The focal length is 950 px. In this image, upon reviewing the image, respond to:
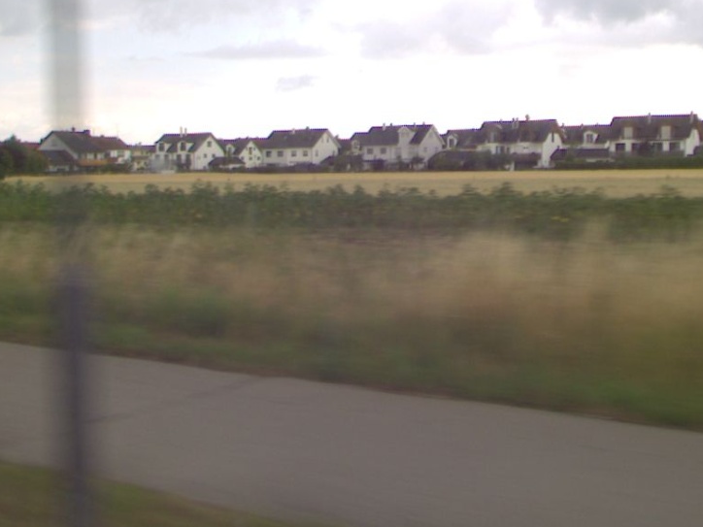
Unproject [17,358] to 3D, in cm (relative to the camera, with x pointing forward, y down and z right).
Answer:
(879, 81, -299)

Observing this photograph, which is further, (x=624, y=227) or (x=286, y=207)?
(x=286, y=207)

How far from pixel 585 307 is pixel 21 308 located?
6.22m

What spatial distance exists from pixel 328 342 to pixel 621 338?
2.29m

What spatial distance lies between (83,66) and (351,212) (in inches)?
1054

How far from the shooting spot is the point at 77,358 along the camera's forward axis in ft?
28.9

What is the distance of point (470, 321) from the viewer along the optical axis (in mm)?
7672

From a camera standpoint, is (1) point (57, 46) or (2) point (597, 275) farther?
(2) point (597, 275)

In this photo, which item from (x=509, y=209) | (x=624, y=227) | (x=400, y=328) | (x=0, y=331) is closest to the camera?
(x=400, y=328)

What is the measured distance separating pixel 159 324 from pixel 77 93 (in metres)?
6.50

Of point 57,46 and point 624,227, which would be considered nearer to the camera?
point 57,46

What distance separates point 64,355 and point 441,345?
3.52 m

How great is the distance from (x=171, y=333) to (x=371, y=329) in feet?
7.03

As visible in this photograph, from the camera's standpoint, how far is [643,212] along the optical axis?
2450 centimetres

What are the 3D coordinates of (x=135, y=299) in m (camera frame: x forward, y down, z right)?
(10.13, 0.34, -2.25)

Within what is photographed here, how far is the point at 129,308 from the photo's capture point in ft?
33.1

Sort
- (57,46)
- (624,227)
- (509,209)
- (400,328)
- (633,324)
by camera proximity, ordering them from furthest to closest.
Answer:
1. (509,209)
2. (624,227)
3. (400,328)
4. (633,324)
5. (57,46)

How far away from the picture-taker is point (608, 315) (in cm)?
748

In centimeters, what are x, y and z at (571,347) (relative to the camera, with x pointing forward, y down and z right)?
(722, 61, 167)

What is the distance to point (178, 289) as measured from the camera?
9439 millimetres

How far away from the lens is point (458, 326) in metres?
8.08

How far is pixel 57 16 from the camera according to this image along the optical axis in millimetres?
3132

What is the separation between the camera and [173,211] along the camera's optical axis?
34.1 meters
